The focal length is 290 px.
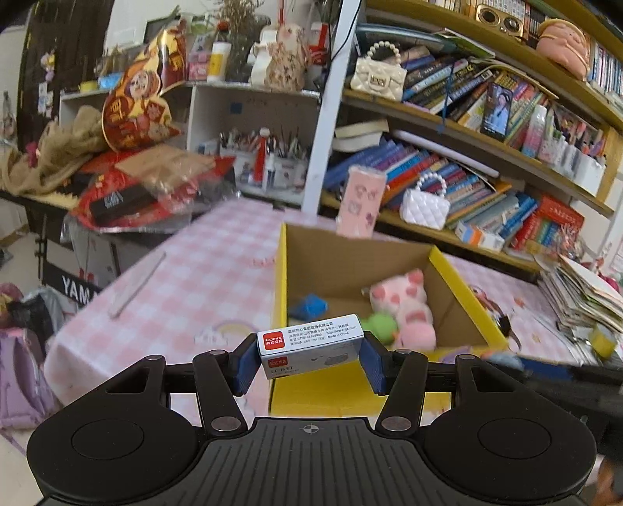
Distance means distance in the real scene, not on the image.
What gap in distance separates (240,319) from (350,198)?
35.9 centimetres

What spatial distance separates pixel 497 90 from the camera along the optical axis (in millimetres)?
541

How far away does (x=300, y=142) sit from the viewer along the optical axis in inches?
36.78

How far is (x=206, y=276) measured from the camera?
0.45 metres

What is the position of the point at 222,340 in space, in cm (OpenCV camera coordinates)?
(-11.4, 9.1, 34.9)

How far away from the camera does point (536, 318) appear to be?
21.07 inches

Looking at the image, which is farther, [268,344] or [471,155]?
[471,155]

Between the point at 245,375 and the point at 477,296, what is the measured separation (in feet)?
1.99

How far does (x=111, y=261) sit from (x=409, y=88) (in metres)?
1.27

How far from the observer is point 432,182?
70.9cm

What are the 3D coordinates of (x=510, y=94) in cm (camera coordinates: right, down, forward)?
(52.9, -46.5, 53.5)

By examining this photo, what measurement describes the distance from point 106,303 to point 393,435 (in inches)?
16.75

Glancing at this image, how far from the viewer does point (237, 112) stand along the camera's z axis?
3.044 ft

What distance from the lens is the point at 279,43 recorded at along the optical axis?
50.9 centimetres

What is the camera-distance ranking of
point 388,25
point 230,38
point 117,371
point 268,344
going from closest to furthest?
point 268,344 → point 117,371 → point 388,25 → point 230,38

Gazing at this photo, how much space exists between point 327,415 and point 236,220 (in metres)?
0.48

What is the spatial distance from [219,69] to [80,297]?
3.124ft

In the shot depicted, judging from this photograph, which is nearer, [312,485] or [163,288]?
[312,485]

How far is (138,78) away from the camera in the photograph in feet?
1.97

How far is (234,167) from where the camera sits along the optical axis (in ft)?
2.67

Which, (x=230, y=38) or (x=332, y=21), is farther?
(x=230, y=38)

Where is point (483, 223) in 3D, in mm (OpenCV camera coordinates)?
(501, -134, 743)

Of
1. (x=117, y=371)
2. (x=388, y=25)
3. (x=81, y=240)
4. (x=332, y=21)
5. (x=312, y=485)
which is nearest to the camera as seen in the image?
(x=312, y=485)
